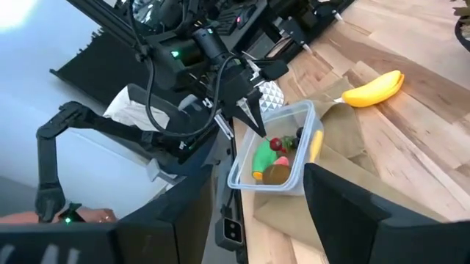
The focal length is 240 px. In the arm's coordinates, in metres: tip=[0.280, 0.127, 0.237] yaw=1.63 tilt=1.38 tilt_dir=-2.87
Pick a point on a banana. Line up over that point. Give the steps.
Banana: at (377, 91)
Going straight down, the gripper lands: below the image
Error right in the image ≈ 0.072 m
Error up in the image ≈ 0.261 m
Image right, in the arm's axes = (cos(yaw), sin(yaw)) = (cos(1.63), sin(1.63)) = (-0.059, 0.998)
Image up, in the arm's axes = (-sin(yaw), cos(yaw)) = (-0.998, -0.059)
Move = error right × image right + error up × image up = 0.072 × (-0.059, 0.998) + 0.261 × (-0.998, -0.059) = (-0.265, 0.056) m
Goal = tip + move = (0.280, 0.127) + (-0.265, 0.056) = (0.015, 0.183) m
Length of the move = √((-0.265)² + 0.056²) = 0.271 m
Already lined up (within 0.02 m)? 0.271 ≥ 0.02, so no
